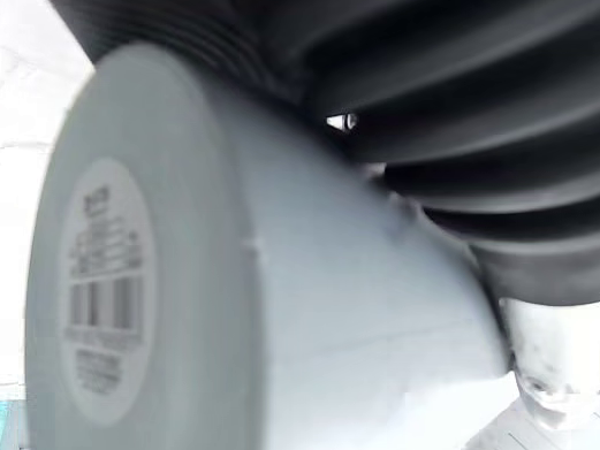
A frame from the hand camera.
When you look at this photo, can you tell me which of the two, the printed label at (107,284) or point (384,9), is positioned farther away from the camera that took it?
printed label at (107,284)
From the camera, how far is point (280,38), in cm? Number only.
6.1
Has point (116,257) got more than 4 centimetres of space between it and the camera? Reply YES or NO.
YES.
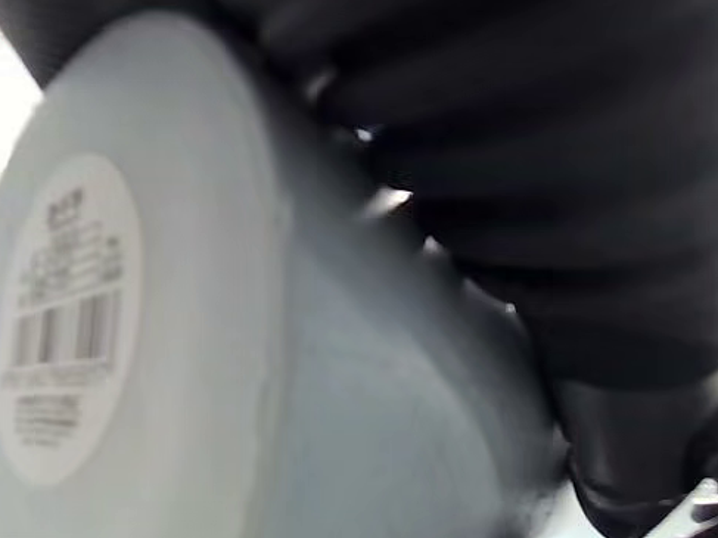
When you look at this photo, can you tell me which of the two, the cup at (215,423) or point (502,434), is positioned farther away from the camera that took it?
point (502,434)
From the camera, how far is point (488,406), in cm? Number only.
7.0
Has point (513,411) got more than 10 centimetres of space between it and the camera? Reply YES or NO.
NO.
